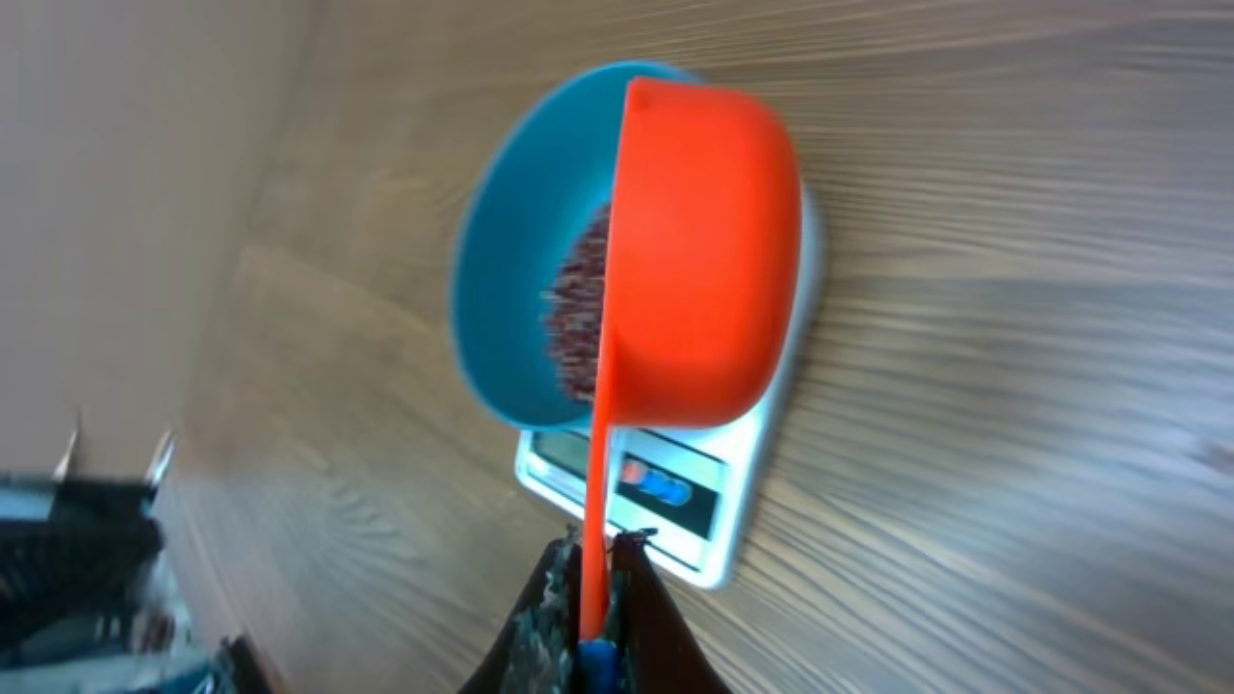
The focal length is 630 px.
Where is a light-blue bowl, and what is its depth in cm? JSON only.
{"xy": [546, 186], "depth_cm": 34.0}
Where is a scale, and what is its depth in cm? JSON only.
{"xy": [683, 480], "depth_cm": 30.8}
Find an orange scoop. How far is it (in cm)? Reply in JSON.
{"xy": [704, 228], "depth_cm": 10.0}
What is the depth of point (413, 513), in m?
0.478
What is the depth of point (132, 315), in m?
0.835
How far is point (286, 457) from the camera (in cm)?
64.5
